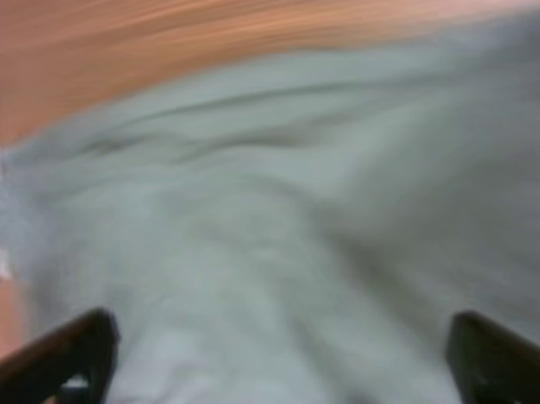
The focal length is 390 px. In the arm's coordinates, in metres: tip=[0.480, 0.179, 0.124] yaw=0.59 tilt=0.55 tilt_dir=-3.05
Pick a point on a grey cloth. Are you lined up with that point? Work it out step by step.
Grey cloth: at (315, 197)
Spot straight below the gripper: (397, 217)
Gap right in the picture ≈ -0.048 m
Gap up in the picture ≈ 0.006 m
Picture right, in the arm's axes = (cos(yaw), sin(yaw)) = (cos(0.59), sin(0.59)) = (0.831, 0.556)
Picture up, in the arm's axes = (-sin(yaw), cos(yaw)) = (-0.556, 0.831)
Move = gap right × picture right + gap up × picture up = -0.048 × (0.831, 0.556) + 0.006 × (-0.556, 0.831) = (-0.043, -0.022) m
Goal = tip + move = (0.480, 0.179) + (-0.043, -0.022) = (0.437, 0.157) m
Length of the move = √((-0.043)² + (-0.022)²) = 0.048 m
Lined up (within 0.02 m)? 0.048 ≥ 0.02, so no
